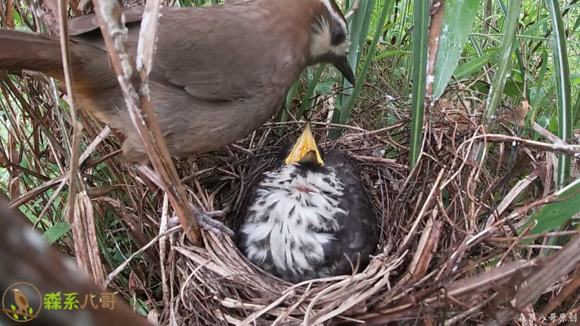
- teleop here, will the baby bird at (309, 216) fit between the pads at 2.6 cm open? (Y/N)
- N
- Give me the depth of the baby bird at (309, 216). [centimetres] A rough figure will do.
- Looks like 26 cm.
